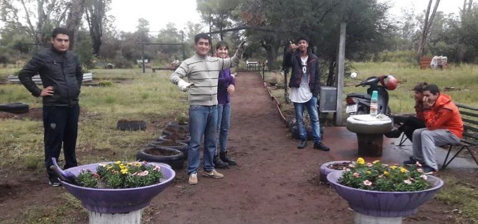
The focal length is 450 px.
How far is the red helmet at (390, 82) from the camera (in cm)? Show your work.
Edge pixels: (381, 82), (398, 82)
Real size ≈ 25.7 cm
Size in pixels = 398 - 381 = 17 px
Depth = focal length · real size / size in pixels = 450 · 25.7 / 17 = 680.3 cm
